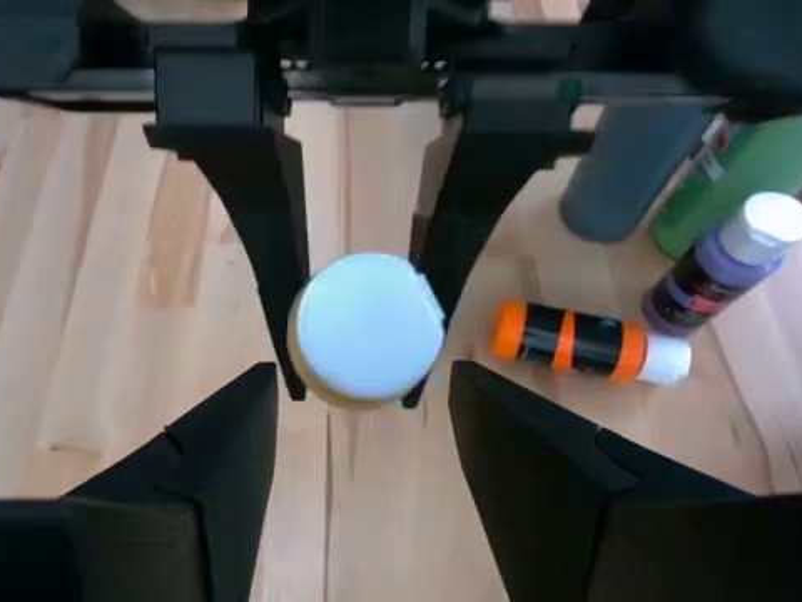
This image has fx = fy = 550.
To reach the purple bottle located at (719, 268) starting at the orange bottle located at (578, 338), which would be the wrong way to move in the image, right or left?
left
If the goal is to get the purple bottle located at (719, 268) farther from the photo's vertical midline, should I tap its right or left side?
left
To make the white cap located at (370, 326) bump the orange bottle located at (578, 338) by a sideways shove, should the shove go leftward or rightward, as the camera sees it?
rightward
